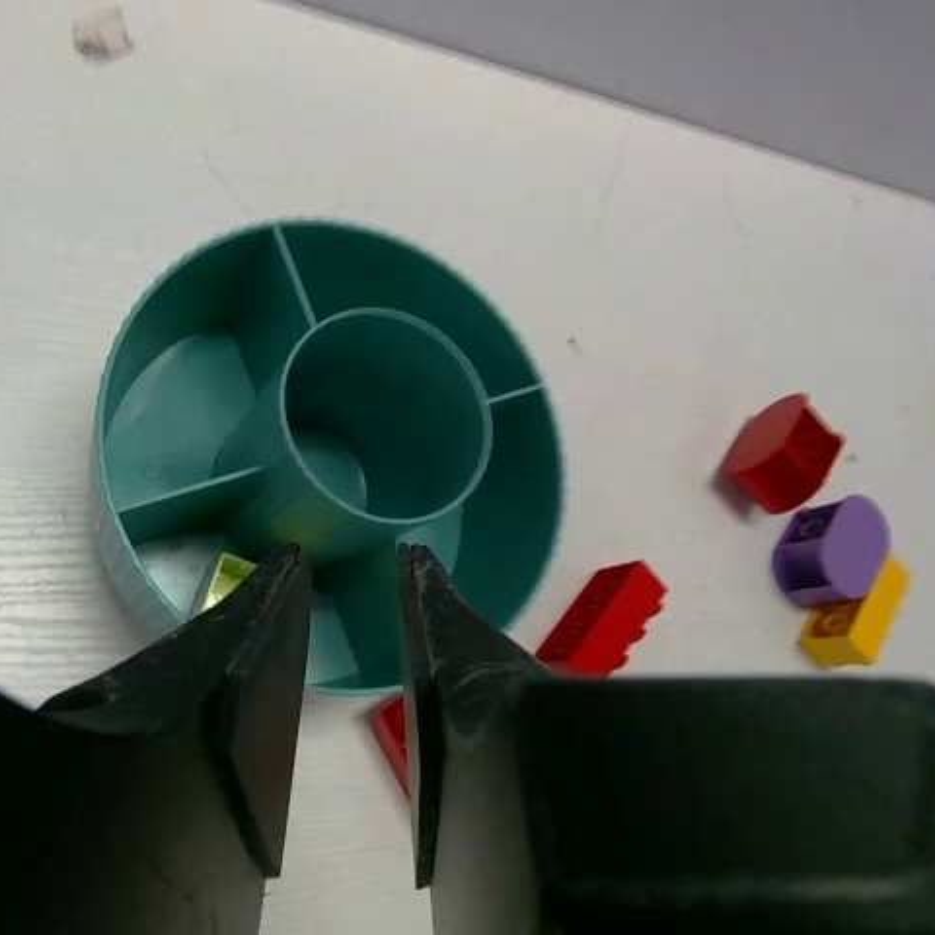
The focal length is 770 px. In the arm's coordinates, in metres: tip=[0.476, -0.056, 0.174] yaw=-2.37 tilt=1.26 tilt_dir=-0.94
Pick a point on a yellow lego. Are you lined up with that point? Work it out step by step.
Yellow lego: at (844, 634)
Spot straight below the gripper: (195, 651)
Gap right in the image ≈ 0.317 m
Gap up in the image ≈ 0.021 m
Image right, in the arm's axes = (cos(yaw), sin(yaw)) = (cos(-2.37), sin(-2.37)) = (-0.717, -0.697)
Image up, in the arm's axes = (-sin(yaw), cos(yaw)) = (0.697, -0.717)
Move = gap right * image right + gap up * image up = 0.317 * (-0.717, -0.697) + 0.021 * (0.697, -0.717) = (-0.213, -0.236) m
New position = tip + move = (0.476, -0.056) + (-0.213, -0.236) = (0.263, -0.292) m
Distance to move = sqrt((-0.213)^2 + (-0.236)^2) = 0.318 m
Lined up (within 0.02 m)? 0.318 >= 0.02, so no
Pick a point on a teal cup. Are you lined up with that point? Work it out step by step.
Teal cup: at (367, 433)
Spot straight below the gripper: (195, 651)
Gap right in the image ≈ 0.045 m
Gap up in the image ≈ 0.075 m
Image right, in the arm's axes = (cos(yaw), sin(yaw)) = (cos(-2.37), sin(-2.37)) = (-0.717, -0.697)
Image up, in the arm's axes = (-sin(yaw), cos(yaw)) = (0.697, -0.717)
Move = gap right * image right + gap up * image up = 0.045 * (-0.717, -0.697) + 0.075 * (0.697, -0.717) = (0.020, -0.085) m
New position = tip + move = (0.476, -0.056) + (0.020, -0.085) = (0.496, -0.141) m
Distance to move = sqrt(0.020^2 + (-0.085)^2) = 0.087 m
Lined up (within 0.02 m)? 0.087 >= 0.02, so no
